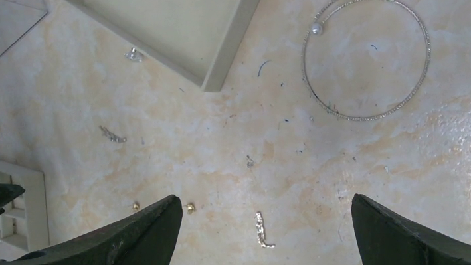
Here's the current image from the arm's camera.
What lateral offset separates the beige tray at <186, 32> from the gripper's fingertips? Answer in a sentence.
Laterally, the beige tray at <186, 32> lies away from the gripper tips by 0.092 meters to the left.
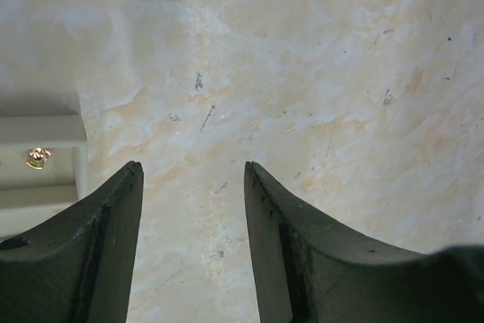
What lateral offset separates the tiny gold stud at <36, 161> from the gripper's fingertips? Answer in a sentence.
Laterally, the tiny gold stud at <36, 161> lies away from the gripper tips by 0.082 meters to the left.
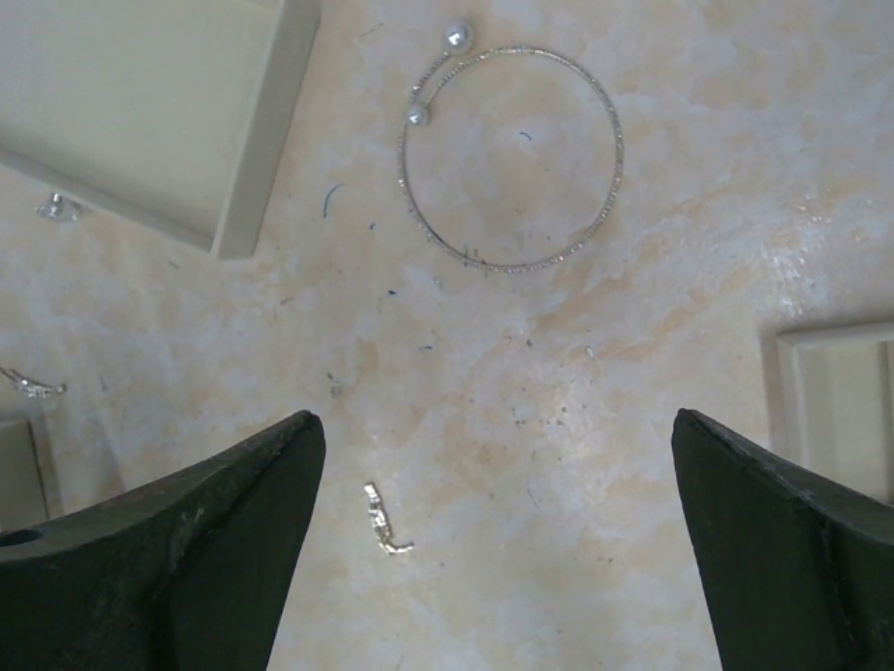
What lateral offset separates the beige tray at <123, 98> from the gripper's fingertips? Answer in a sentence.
Laterally, the beige tray at <123, 98> lies away from the gripper tips by 0.211 meters to the left.
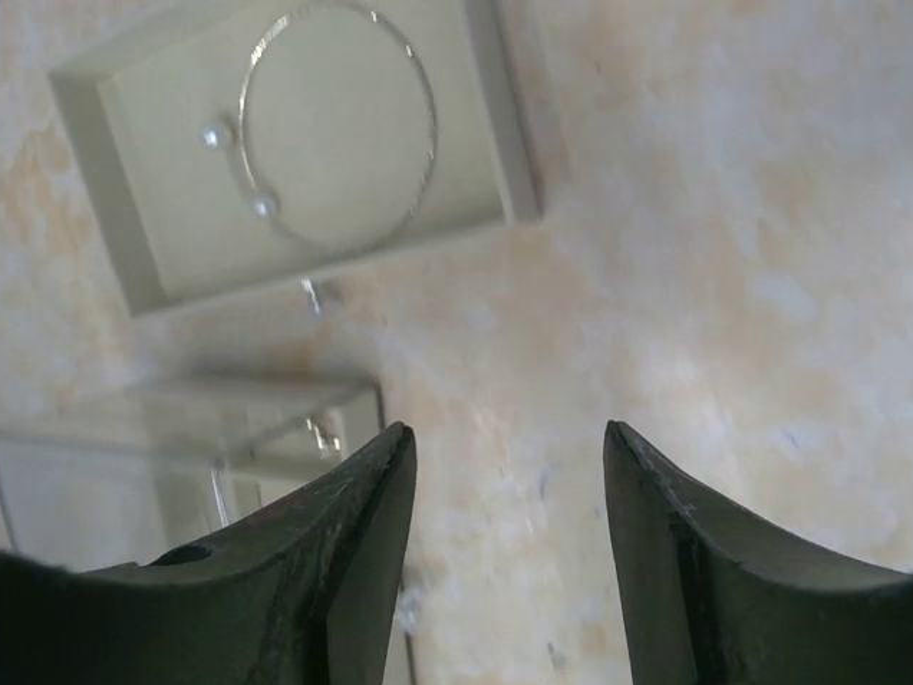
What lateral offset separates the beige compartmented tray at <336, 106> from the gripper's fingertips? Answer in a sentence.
Laterally, the beige compartmented tray at <336, 106> lies away from the gripper tips by 0.082 meters to the left.
